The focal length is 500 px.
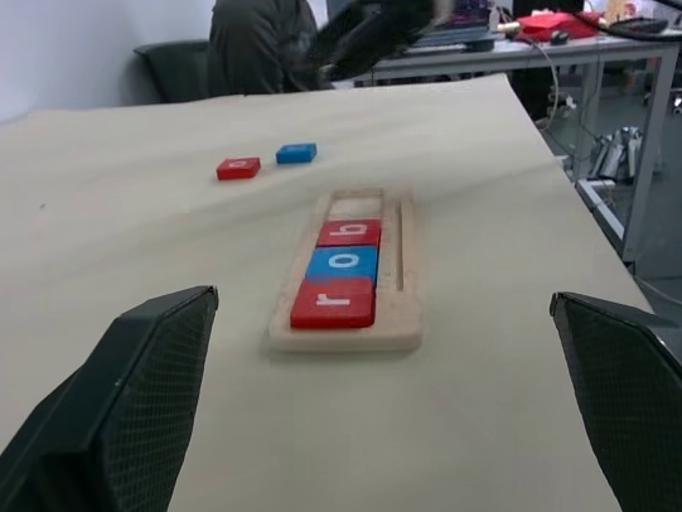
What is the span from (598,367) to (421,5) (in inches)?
11.30

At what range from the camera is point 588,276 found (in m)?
0.231

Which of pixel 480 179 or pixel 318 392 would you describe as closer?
pixel 318 392

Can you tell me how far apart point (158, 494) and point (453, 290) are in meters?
0.182

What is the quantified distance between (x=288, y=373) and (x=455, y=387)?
65mm

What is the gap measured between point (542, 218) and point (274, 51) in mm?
878

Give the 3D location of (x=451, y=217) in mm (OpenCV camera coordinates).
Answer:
(68, -23, 306)

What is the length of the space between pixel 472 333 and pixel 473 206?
133mm

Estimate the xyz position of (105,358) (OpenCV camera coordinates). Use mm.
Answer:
(-32, 14, 67)

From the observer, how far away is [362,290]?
219mm

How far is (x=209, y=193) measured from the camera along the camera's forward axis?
1.284 feet

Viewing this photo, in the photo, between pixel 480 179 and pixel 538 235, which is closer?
pixel 538 235

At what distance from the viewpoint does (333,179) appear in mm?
386

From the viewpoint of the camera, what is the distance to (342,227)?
0.931ft

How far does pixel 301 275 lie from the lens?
24.1cm

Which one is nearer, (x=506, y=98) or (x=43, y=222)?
(x=43, y=222)

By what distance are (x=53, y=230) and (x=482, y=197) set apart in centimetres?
30.3

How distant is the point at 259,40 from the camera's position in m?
1.011

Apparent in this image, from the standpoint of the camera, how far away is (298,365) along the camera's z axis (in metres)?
0.198

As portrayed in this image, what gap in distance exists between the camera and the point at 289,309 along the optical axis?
0.219 meters

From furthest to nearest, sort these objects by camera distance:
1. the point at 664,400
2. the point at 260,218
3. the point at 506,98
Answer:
the point at 506,98
the point at 260,218
the point at 664,400

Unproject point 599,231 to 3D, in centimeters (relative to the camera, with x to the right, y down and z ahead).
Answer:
(14.2, -1.3, 27.0)

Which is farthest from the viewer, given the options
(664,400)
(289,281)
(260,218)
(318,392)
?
(260,218)
